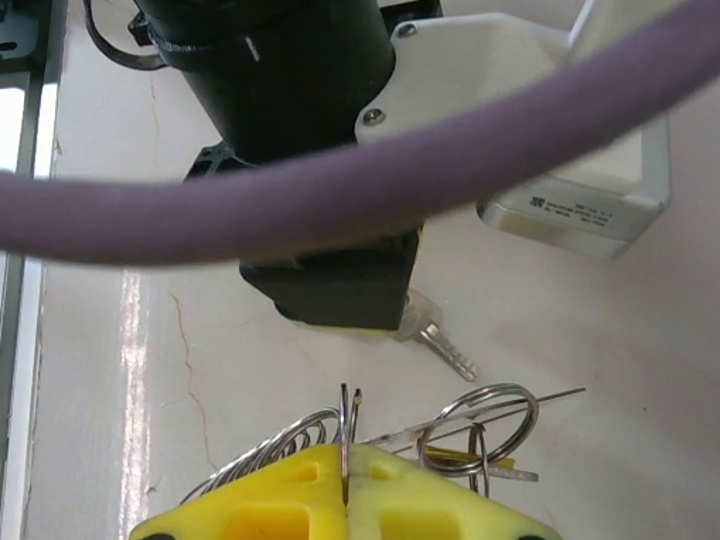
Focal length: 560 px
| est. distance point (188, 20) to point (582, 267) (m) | 0.216 |
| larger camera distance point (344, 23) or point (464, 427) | point (464, 427) |
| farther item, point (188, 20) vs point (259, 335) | point (259, 335) |
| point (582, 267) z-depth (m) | 0.270 |
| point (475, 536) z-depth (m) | 0.064 |
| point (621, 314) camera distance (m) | 0.261 |
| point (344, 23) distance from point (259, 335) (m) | 0.163 |
